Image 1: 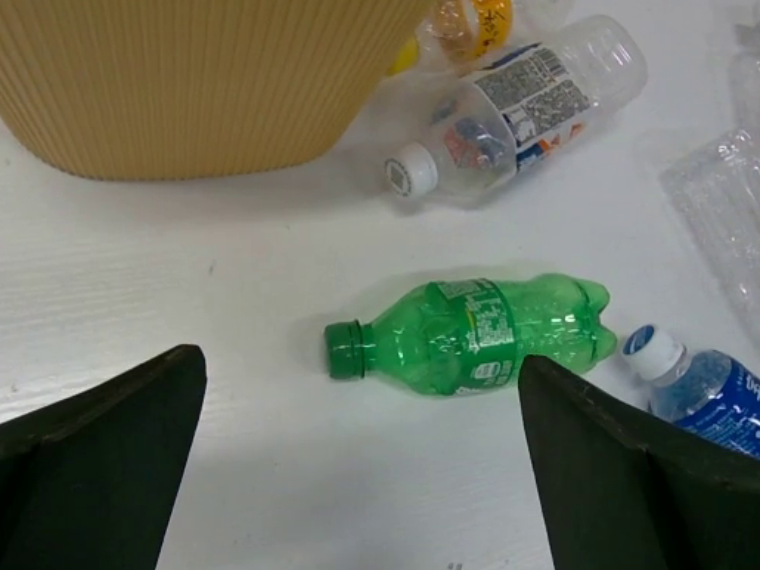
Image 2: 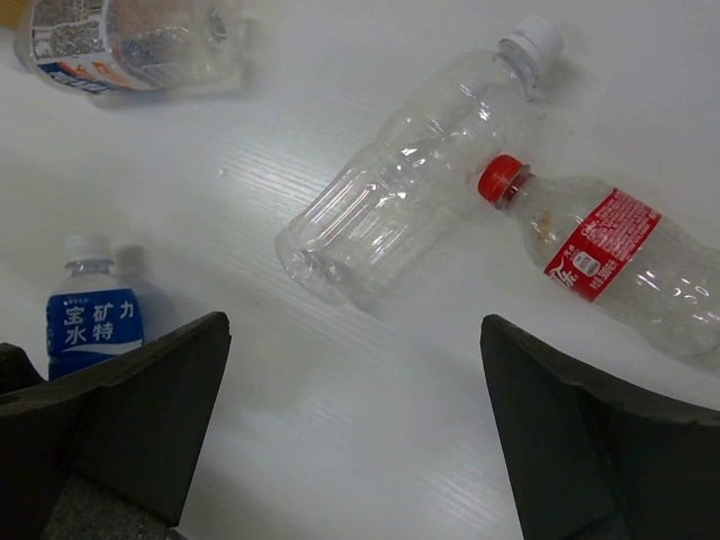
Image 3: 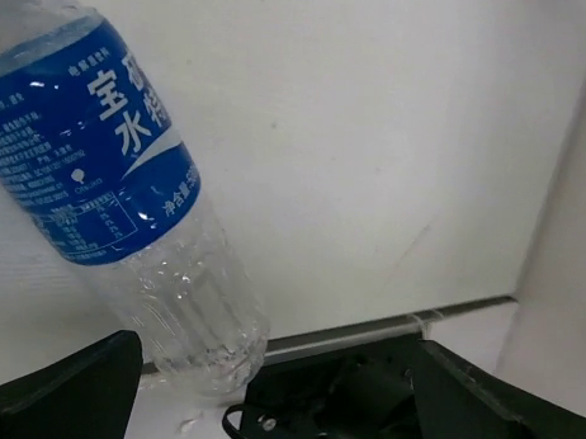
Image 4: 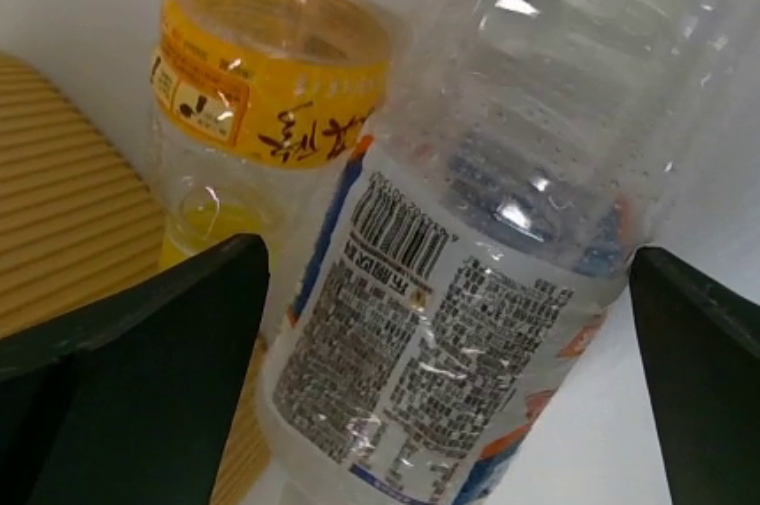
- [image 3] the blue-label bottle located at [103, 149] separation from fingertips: 85 millimetres
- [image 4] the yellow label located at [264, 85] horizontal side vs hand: left
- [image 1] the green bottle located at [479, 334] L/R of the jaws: right
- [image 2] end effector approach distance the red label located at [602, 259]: 68 millimetres
